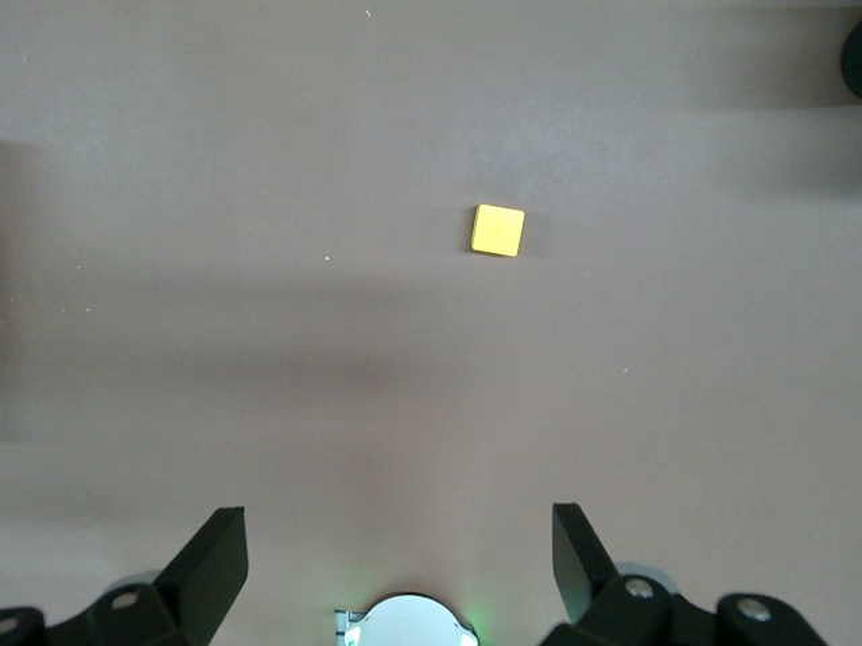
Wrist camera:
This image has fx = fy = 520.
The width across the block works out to 2.1 in.
